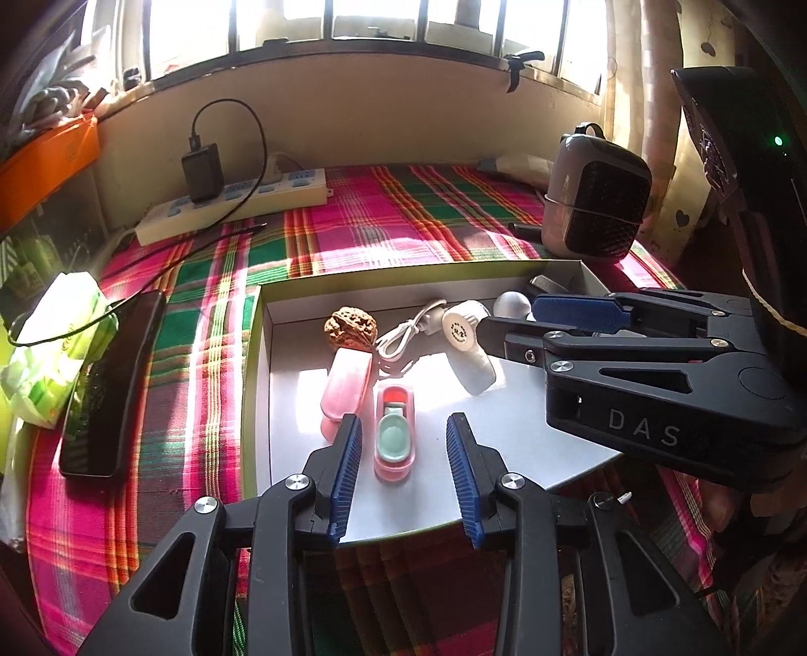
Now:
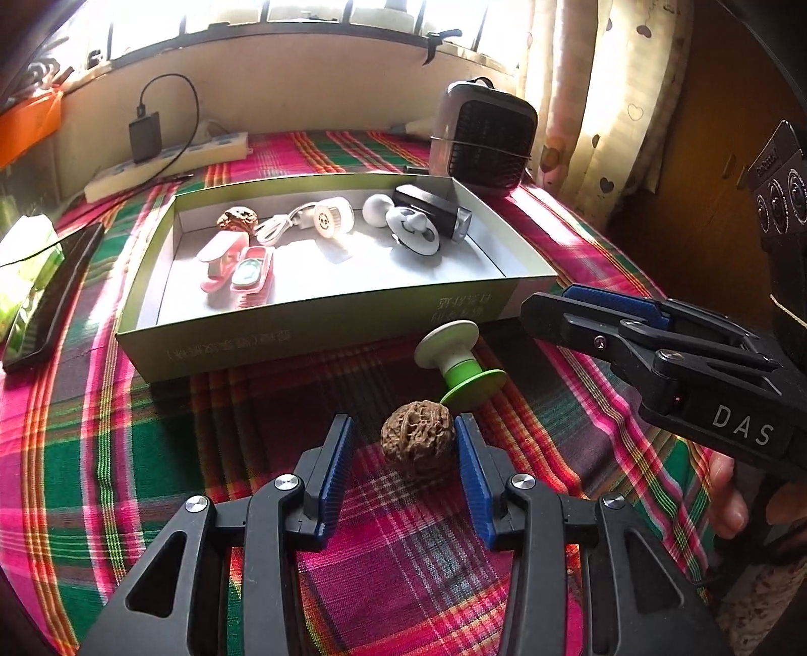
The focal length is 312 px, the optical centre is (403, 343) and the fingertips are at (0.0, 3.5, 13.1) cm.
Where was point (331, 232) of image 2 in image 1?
[468, 346]
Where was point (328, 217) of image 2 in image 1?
[465, 329]
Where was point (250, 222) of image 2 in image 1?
[370, 335]
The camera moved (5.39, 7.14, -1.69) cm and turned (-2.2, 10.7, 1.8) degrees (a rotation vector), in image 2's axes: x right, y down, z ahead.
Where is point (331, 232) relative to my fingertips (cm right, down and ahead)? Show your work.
Match in image 1: (468, 346)
Lens distortion: too large to triangulate
Estimated depth ≈ 20.3 cm
Right of the camera ≈ -5.0 cm
Down from the camera ≈ -7.7 cm
Offset = (right, down, depth) - fingertips = (-5.0, -7.7, 20.3) - (0.0, 3.5, 13.1) = (-5.0, -11.2, 7.2) cm
Between the fingers? no
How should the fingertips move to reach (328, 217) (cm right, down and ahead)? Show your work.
Match in image 1: (465, 329)
Lens distortion: too large to triangulate
Estimated depth ≈ 19.6 cm
Right of the camera ≈ -5.1 cm
Down from the camera ≈ -8.6 cm
Offset = (right, down, depth) - fingertips = (-5.1, -8.6, 19.6) - (0.0, 3.5, 13.1) = (-5.1, -12.1, 6.5) cm
Between the fingers? no
